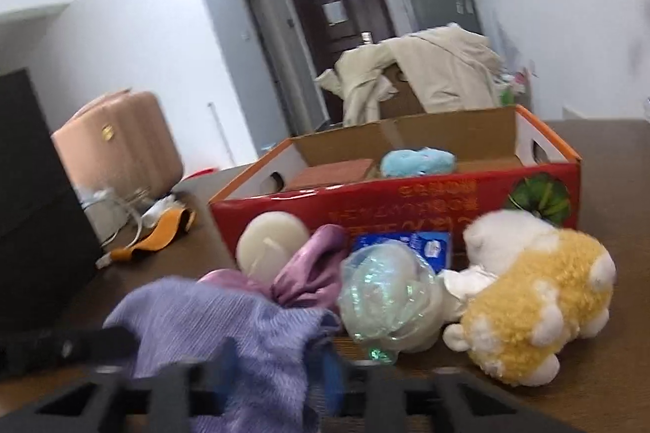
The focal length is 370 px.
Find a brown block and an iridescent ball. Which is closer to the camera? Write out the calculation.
Brown block: at (337, 174), depth ≈ 42.6 cm
Iridescent ball: at (382, 293), depth ≈ 18.8 cm
Comparison: 18.8 < 42.6
Closer to the camera: iridescent ball
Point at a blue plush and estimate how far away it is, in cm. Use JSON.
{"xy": [417, 161], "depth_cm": 38.1}
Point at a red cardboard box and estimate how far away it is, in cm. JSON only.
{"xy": [402, 199], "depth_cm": 27.2}
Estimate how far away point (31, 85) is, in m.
0.394
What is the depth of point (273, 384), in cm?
13.0
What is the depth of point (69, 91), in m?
3.123
